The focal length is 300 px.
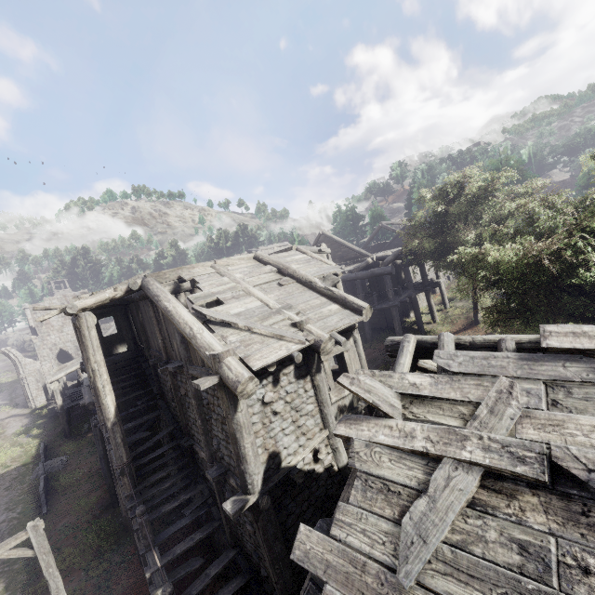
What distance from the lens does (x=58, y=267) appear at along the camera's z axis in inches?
2950

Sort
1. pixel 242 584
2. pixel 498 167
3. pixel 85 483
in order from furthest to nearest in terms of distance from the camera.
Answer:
pixel 498 167, pixel 85 483, pixel 242 584

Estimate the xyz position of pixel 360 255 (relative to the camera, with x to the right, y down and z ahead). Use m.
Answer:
(4.96, -3.34, 23.52)

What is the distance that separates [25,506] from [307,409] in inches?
785

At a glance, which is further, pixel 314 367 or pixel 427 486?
pixel 314 367

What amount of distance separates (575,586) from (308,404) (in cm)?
629

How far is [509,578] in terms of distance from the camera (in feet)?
8.36

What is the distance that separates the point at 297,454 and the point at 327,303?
461 cm

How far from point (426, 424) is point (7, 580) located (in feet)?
62.7

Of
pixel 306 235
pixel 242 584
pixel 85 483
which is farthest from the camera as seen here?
pixel 306 235

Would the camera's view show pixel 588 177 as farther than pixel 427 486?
Yes

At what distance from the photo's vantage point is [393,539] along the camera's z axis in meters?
3.20

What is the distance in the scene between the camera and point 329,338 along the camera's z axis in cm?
800

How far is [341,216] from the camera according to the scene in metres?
50.9

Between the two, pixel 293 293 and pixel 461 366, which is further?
pixel 293 293

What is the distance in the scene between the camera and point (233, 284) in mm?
10719

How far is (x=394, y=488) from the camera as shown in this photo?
3.59 metres

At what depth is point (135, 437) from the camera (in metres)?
11.3

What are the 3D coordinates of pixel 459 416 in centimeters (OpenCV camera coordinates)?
(206, 152, 379)

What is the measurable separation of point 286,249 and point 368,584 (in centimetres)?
1335

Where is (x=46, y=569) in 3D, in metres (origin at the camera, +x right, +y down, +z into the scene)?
(-7.26, 7.88, 8.62)

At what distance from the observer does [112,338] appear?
50.9 feet

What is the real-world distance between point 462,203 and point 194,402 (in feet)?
54.6
